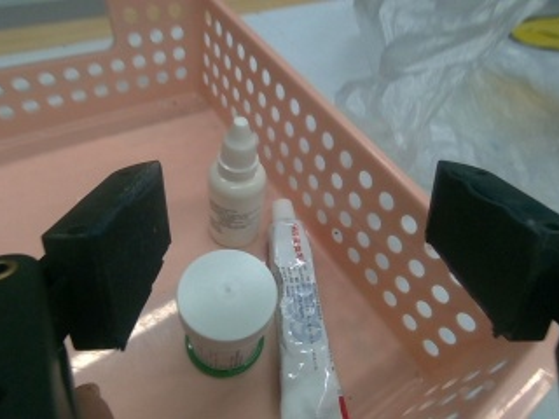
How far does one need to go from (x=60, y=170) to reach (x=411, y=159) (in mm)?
252

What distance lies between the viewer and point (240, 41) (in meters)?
0.234

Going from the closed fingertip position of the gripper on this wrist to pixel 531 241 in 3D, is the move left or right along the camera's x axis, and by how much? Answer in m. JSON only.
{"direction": "right", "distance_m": 0.044}

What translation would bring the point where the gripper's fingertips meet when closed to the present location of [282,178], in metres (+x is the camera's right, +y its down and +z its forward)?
(-0.003, -0.015, 0.140)

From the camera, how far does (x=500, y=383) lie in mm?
119

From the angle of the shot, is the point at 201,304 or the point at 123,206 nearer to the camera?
the point at 123,206

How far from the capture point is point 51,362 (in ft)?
0.166

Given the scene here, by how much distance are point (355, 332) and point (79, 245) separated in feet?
0.551

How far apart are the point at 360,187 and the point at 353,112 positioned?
15.9 cm

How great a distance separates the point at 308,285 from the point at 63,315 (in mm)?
142

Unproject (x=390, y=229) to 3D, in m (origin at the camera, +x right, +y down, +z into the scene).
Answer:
(0.053, 0.010, 0.180)

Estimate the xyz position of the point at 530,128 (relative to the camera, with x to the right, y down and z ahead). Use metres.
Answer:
(0.228, -0.074, 0.343)

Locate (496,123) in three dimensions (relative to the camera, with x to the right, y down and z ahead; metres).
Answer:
(0.196, -0.078, 0.340)

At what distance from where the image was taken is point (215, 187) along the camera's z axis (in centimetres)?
19.1

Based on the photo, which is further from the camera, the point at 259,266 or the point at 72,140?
the point at 72,140

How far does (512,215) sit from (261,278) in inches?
4.02

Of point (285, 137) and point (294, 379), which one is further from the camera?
point (285, 137)

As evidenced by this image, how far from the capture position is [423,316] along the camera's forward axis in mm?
181

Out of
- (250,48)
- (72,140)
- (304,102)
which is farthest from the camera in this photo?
(72,140)

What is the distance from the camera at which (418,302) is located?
0.181 meters

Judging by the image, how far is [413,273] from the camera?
0.582 ft

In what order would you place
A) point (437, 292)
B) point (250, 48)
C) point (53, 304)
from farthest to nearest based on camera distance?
1. point (250, 48)
2. point (437, 292)
3. point (53, 304)

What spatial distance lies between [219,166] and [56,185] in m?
0.122

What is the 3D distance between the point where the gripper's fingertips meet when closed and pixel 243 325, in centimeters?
6.5

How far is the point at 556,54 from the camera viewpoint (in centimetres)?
43.7

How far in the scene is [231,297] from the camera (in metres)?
0.152

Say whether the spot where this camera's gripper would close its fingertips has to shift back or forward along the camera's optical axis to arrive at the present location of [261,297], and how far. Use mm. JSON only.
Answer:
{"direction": "forward", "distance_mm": 46}
